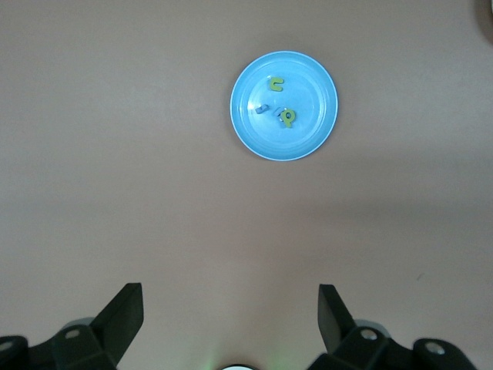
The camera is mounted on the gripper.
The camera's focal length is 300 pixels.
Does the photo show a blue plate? Yes
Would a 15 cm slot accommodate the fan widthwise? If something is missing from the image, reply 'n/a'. n/a
